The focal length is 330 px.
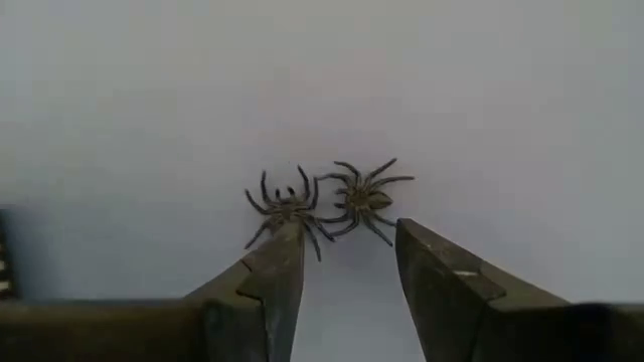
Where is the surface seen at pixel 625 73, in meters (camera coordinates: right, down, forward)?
(0.109, -0.038, 0.115)

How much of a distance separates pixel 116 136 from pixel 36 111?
3.0cm

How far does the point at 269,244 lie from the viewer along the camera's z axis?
82 millimetres

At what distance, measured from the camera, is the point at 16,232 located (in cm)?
11.7

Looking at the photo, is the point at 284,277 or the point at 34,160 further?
the point at 34,160

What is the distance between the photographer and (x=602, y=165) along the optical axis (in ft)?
0.38

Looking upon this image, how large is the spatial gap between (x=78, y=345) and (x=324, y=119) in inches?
3.71

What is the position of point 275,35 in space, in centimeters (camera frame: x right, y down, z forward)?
(-1.6, -5.1, 11.6)

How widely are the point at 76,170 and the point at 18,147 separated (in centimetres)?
2.3

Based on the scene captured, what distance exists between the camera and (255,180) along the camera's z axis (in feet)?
0.38

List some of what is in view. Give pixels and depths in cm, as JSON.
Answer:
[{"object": "grey table", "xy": [483, 112], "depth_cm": 11.6}]

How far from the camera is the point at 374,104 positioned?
0.12 metres

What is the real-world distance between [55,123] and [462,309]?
0.464ft

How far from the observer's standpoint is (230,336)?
39 mm

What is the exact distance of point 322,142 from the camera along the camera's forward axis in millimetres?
116

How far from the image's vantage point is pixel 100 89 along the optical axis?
0.12 m

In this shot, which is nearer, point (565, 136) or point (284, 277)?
point (284, 277)
